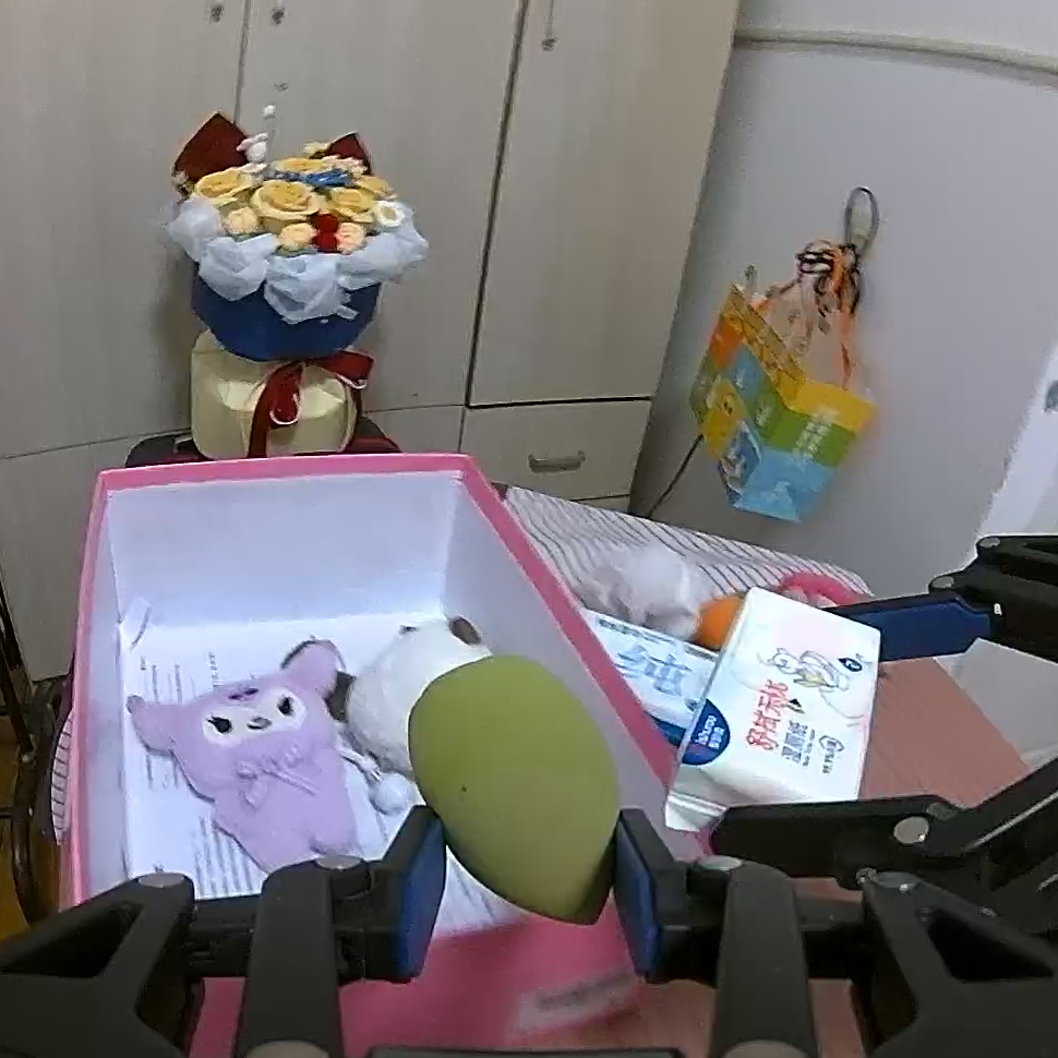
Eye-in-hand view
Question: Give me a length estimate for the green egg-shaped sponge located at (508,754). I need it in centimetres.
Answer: 5 centimetres

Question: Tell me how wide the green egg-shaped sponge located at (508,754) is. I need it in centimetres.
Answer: 3 centimetres

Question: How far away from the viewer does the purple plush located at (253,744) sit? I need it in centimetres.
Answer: 34 centimetres

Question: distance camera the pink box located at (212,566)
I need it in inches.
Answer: 17 inches

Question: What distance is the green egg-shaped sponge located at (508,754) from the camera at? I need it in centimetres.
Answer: 14 centimetres

